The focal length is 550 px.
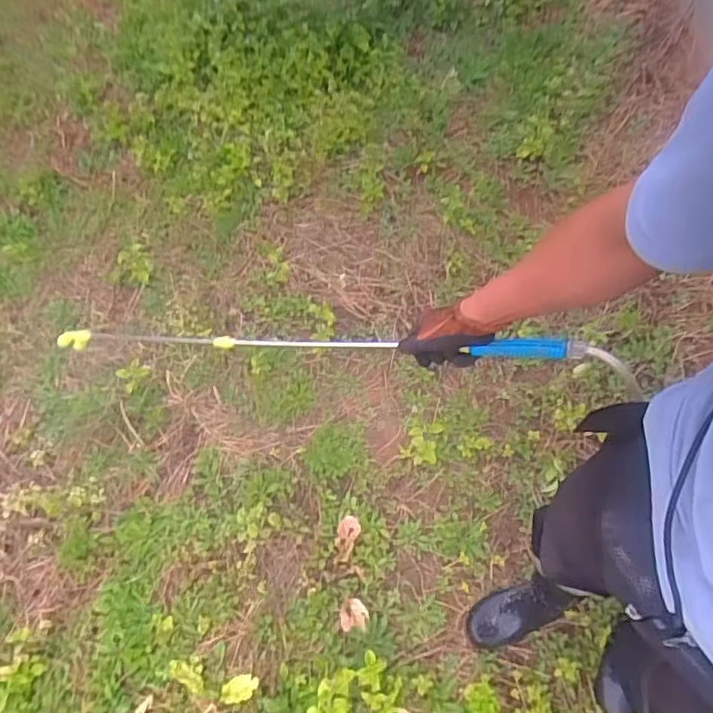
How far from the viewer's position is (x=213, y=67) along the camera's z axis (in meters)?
1.877

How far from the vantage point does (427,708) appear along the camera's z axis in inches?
41.72

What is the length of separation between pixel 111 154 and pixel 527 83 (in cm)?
155.4

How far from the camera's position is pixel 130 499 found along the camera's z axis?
1.253m

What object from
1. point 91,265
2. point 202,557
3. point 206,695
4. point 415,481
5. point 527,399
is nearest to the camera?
point 206,695

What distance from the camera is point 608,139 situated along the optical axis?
1874mm

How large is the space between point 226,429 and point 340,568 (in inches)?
17.07

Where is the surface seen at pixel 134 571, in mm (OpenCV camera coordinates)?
(-476, 461, 1171)

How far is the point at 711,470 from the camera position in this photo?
400mm

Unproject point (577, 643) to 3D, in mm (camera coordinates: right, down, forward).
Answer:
(467, 606, 1153)

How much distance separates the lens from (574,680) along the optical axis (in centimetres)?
110.6

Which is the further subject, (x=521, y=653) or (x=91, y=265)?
(x=91, y=265)

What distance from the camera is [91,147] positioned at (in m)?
1.920

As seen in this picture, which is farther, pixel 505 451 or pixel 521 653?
pixel 505 451

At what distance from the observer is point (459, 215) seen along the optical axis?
172.4 centimetres

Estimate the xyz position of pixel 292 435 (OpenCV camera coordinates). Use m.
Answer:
(-0.155, 0.192, 1.331)

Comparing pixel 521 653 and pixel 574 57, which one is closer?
pixel 521 653

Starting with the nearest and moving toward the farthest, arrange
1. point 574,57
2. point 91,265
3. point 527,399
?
point 527,399 < point 91,265 < point 574,57

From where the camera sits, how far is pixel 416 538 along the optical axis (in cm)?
124.1

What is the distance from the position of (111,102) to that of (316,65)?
819 millimetres

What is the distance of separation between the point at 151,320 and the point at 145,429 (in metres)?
0.324

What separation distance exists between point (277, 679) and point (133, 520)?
466 mm

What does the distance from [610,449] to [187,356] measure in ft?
3.585
